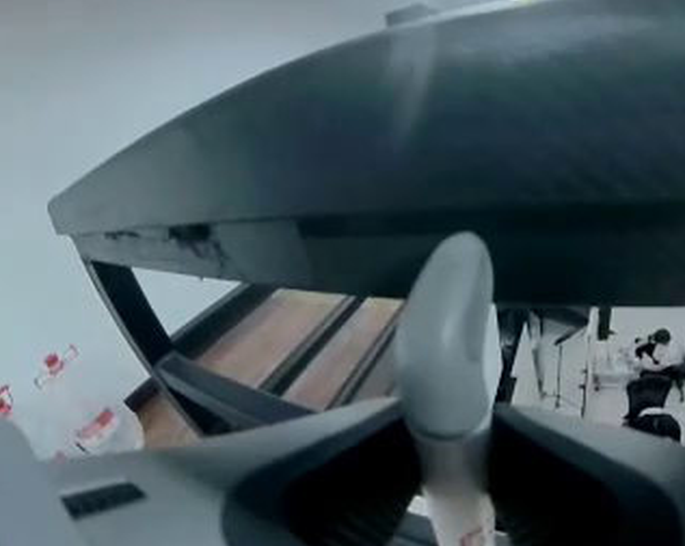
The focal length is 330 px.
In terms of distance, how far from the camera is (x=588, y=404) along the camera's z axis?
331.9cm

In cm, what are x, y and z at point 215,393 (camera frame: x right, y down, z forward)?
(-13.5, 12.4, 34.7)

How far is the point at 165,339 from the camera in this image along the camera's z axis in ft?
1.437

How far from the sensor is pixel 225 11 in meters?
1.516

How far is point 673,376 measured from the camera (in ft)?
9.305

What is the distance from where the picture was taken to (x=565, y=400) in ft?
11.206

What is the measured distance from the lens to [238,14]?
159.2 cm

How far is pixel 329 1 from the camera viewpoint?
236.4cm

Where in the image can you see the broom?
(448, 314)

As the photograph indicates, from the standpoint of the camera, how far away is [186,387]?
0.378 meters
